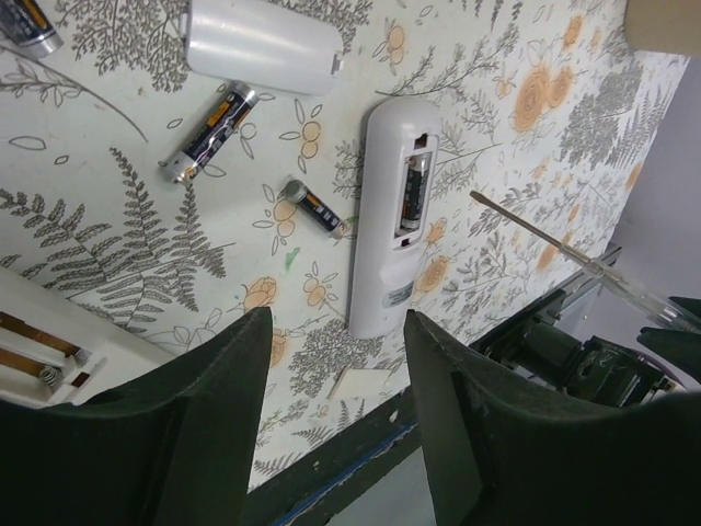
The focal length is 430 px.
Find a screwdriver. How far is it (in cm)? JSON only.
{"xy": [661, 311], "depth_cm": 20.1}
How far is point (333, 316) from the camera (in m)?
0.259
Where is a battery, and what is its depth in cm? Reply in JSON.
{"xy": [183, 167], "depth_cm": 14.8}
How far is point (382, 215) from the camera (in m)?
0.223
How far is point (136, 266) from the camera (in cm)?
16.2
